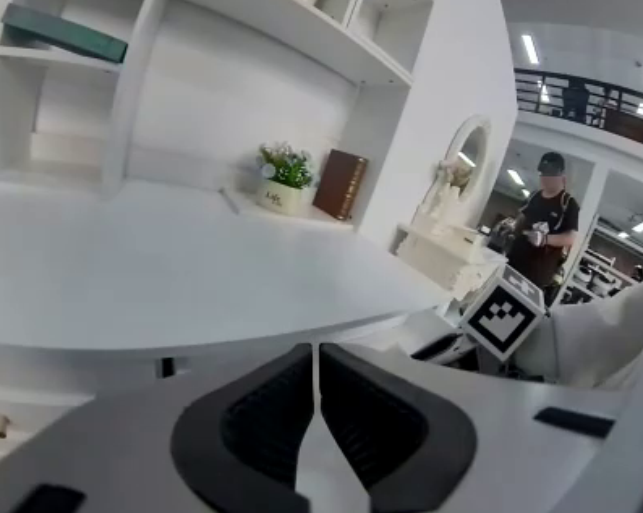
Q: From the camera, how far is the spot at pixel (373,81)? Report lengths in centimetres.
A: roughly 67.4 cm
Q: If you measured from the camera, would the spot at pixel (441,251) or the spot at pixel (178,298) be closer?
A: the spot at pixel (178,298)
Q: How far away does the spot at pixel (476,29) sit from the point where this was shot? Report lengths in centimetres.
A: roughly 92.6 cm
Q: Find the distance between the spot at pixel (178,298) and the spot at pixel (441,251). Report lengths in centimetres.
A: roughly 121.4 cm
